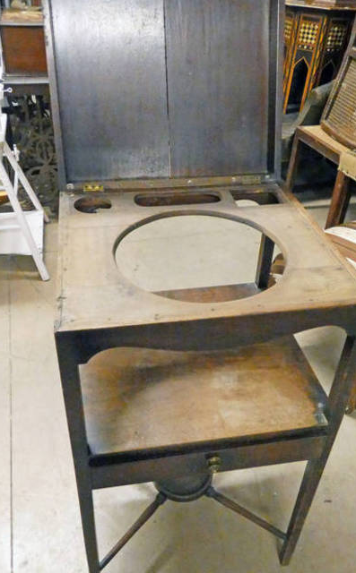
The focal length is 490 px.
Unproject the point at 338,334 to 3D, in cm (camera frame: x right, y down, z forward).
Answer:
(61, 18, 183)

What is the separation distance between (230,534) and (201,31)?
117cm

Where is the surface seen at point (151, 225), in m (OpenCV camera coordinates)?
(-0.14, -0.32, 2.54)

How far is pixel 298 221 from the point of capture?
912mm

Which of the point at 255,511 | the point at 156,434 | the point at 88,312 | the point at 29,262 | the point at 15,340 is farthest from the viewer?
the point at 29,262

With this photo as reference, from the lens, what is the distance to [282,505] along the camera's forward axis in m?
1.28

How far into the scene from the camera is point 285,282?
0.74 meters

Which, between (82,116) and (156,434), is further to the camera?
(82,116)

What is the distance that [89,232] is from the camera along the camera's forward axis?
86cm

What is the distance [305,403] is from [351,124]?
166cm

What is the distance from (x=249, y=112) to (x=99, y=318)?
65cm

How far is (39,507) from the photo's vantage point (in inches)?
49.3

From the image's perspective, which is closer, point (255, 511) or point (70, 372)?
point (70, 372)

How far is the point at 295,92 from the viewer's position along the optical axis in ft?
10.8

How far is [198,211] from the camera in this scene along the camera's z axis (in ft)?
3.18

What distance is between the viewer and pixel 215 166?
3.56ft

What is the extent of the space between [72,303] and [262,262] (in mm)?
861

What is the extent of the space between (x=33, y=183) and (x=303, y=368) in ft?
6.46

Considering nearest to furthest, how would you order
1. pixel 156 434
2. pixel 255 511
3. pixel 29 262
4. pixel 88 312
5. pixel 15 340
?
pixel 88 312 → pixel 156 434 → pixel 255 511 → pixel 15 340 → pixel 29 262

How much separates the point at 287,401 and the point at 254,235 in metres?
1.62

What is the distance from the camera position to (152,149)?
3.45 ft

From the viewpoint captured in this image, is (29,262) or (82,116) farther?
(29,262)

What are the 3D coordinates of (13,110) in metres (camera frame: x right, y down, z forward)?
(-0.79, -0.84, 2.33)
